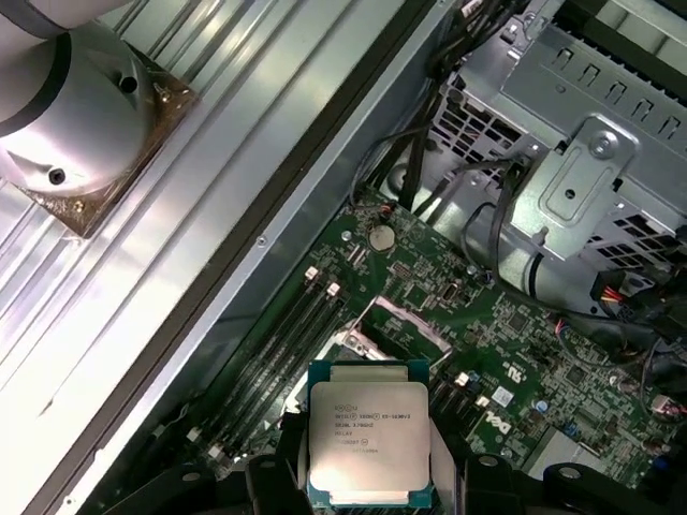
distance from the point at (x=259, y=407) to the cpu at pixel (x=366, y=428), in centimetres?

19.8

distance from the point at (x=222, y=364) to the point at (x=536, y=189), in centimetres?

25.4

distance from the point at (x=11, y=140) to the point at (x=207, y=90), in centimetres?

15.0

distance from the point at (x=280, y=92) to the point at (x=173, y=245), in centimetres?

15.7

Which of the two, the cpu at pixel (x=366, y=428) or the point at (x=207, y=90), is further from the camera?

point at (x=207, y=90)

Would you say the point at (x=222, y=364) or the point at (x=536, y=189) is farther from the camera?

point at (x=222, y=364)

